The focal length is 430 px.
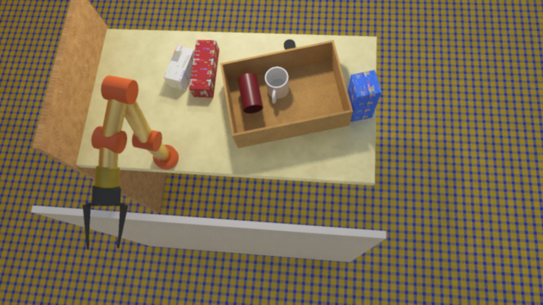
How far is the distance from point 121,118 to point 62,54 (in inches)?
17.89

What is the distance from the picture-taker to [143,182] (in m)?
2.069

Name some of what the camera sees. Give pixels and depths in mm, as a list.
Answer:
- mug (249, 93): 1390 mm
- box (204, 68): 1476 mm

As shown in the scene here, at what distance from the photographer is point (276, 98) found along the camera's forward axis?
1.466 meters

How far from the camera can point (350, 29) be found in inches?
101.34

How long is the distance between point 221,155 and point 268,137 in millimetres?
171

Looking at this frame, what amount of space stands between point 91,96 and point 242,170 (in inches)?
24.48

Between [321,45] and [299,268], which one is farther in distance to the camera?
[299,268]

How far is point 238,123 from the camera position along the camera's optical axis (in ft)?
4.830

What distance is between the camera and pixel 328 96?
147.7cm

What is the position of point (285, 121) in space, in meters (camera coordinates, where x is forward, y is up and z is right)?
(1.461, 0.106, 0.048)

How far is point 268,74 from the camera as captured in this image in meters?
1.440

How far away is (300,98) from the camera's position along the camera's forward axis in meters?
1.482

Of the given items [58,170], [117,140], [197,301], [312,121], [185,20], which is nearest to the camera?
[117,140]

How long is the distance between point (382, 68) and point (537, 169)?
0.965 m

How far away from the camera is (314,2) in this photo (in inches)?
104.40

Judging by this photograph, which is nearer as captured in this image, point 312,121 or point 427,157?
point 312,121

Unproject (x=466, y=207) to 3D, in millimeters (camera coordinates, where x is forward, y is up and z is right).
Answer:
(2206, -280, 996)
